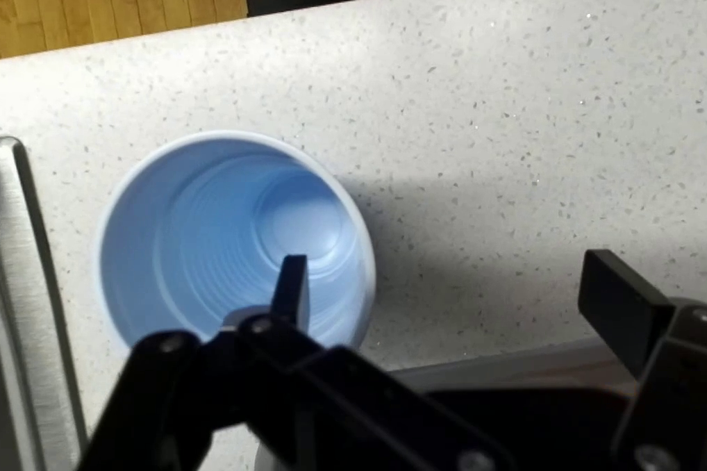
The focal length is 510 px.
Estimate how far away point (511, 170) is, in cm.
26.2
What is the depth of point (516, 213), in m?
0.27
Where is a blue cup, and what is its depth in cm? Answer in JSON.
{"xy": [229, 202], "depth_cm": 23.5}
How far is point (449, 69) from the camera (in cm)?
26.0
